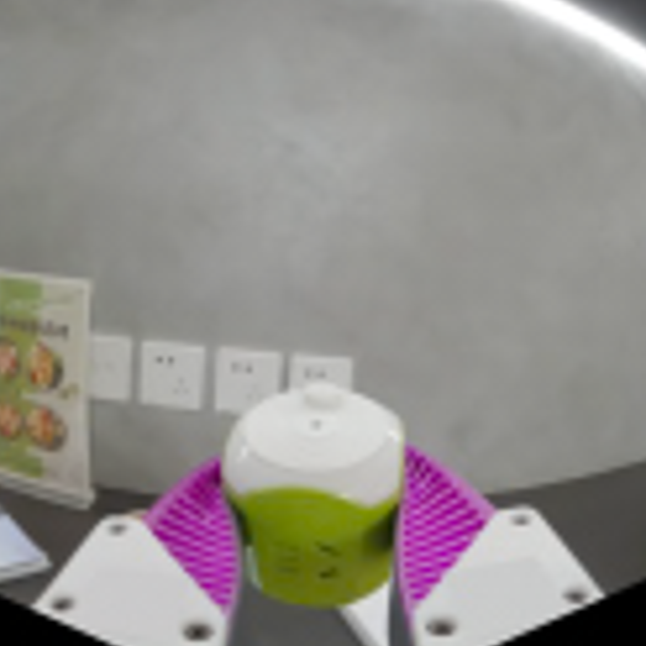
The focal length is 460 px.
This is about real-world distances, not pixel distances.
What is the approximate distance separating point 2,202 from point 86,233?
0.501 ft

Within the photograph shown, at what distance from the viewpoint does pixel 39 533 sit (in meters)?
0.431

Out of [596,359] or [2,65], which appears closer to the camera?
[2,65]

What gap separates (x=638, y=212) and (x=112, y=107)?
0.979m

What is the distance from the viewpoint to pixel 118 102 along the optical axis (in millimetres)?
557

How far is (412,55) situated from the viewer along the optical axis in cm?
63.9

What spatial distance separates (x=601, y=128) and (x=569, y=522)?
722 millimetres

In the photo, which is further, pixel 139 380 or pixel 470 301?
pixel 470 301

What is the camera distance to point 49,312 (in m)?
0.513

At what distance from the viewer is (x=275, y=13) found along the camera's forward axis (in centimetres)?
59.0

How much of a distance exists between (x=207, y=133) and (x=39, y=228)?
0.913 feet

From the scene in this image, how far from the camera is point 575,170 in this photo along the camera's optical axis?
2.349 ft

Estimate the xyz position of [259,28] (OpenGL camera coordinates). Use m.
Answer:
(-0.093, 0.441, -0.588)

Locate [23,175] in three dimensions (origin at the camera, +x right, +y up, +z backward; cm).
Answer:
(-43.4, 20.0, -53.6)

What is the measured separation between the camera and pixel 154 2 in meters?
0.550

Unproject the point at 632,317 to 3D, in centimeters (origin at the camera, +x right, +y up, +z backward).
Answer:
(62.2, -1.0, -76.8)

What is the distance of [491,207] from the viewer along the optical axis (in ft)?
2.239

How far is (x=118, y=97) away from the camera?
556 mm

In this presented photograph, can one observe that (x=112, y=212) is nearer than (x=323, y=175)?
Yes

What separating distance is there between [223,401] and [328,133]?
407 mm

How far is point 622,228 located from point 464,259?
0.387 m
